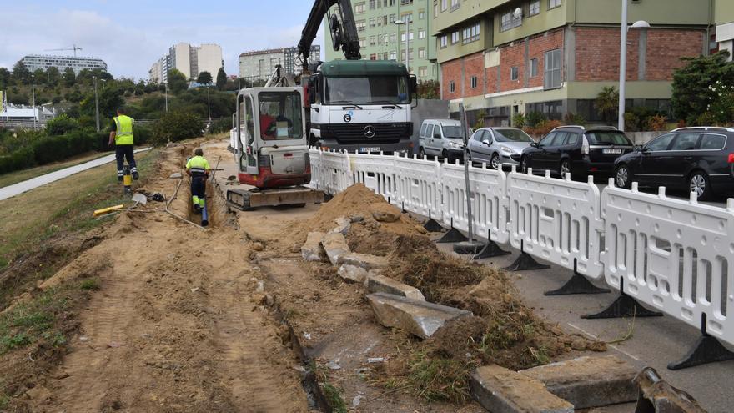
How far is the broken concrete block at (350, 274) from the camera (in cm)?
871.9
